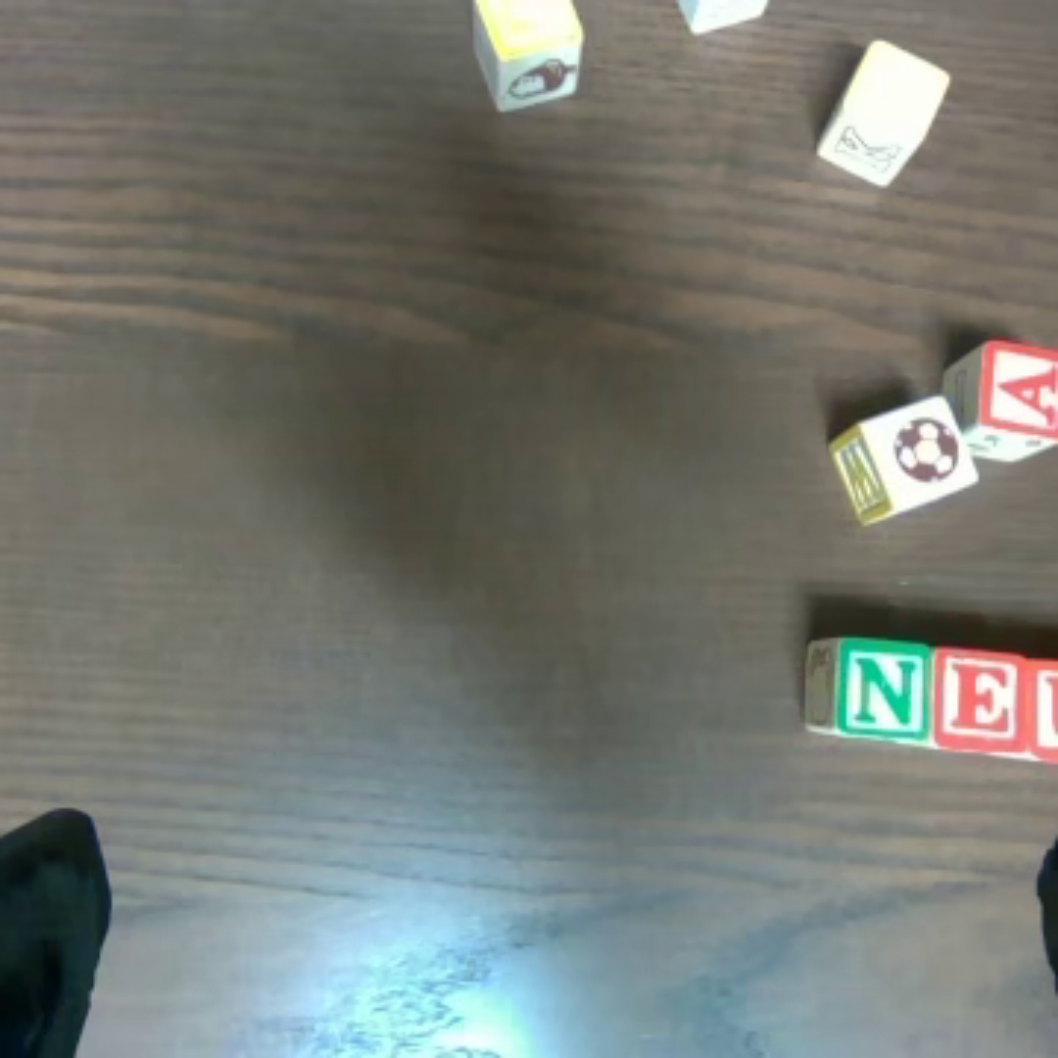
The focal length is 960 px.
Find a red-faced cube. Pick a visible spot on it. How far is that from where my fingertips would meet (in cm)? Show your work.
Where the fingertips would meet: at (556, 868), depth ≈ 9.5 cm
Red-faced cube: at (1012, 380), depth ≈ 30.5 cm
Ahead = object depth - fingertip depth = 30.5 - 9.5 = 21.0 cm
Right of the fingertips ≈ 14.4 cm
Down from the fingertips ≈ -8.2 cm
Distance = √(ahead² + right² + down²) = √(21.0² + 14.4² + (-8.2)²) = 26.8 cm
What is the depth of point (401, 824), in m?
0.30
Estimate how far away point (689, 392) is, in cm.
32.8
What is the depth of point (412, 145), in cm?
33.6
